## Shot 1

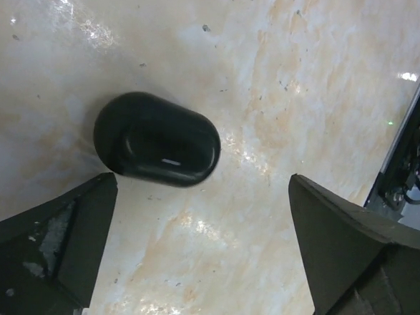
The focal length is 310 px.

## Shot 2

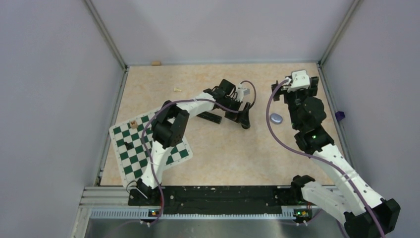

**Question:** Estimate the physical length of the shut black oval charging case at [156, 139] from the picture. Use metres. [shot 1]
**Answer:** 0.062

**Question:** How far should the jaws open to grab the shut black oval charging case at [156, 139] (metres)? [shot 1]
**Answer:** 0.038

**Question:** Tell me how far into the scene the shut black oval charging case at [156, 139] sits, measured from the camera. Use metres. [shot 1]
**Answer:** 0.136

